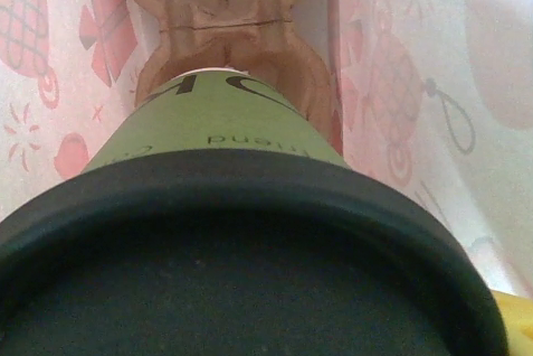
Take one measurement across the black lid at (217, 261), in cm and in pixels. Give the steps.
True span ≈ 2.6 cm
Edges: (217, 150), (217, 354)
Span in pixels = 354 − 150 = 204 px
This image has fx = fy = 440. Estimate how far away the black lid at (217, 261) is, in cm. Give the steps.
Distance from the camera = focal length × true span ÷ span in pixels = 440 × 2.6 ÷ 204 = 5.6 cm
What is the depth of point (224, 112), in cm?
9.2
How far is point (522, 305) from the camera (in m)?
0.07
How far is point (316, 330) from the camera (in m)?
0.05
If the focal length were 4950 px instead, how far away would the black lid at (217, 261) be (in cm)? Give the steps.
Distance from the camera = focal length × true span ÷ span in pixels = 4950 × 2.6 ÷ 204 = 63.1 cm
